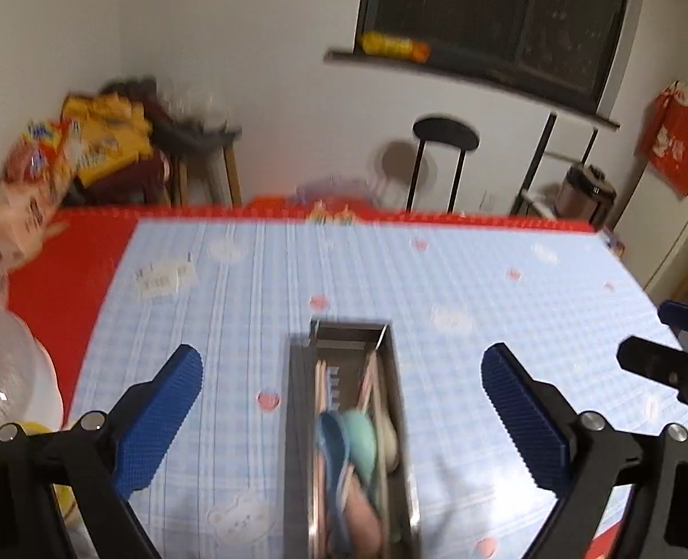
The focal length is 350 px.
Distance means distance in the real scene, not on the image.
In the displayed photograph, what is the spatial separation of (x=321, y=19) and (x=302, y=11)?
73mm

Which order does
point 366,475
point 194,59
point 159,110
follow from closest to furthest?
point 366,475
point 159,110
point 194,59

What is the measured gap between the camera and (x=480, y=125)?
130.6cm

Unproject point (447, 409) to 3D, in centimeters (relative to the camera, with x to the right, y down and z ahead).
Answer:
(12.3, 15.7, 38.9)

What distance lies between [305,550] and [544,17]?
6.213 feet

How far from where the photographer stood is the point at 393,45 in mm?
1029

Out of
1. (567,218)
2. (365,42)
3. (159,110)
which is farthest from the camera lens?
(567,218)

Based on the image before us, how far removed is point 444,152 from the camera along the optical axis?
136.0 centimetres

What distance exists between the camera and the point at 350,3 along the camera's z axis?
0.914 meters

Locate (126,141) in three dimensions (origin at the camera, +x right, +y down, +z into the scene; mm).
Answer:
(-524, -321, 675)

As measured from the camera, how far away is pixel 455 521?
0.289m

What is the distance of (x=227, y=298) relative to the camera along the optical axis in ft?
1.521

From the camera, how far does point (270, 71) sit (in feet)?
3.427

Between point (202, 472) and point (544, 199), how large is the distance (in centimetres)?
180.9

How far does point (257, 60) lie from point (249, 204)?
0.575 metres

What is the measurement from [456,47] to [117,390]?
5.047ft

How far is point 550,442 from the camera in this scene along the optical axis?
0.069 meters

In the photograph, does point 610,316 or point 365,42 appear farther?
point 365,42

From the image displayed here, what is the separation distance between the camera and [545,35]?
3.691 ft

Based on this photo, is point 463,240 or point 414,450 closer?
point 414,450

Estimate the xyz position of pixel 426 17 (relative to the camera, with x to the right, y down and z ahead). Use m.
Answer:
(0.322, -1.004, 1.049)

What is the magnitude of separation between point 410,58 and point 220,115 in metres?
0.702

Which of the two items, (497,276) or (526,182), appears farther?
(526,182)
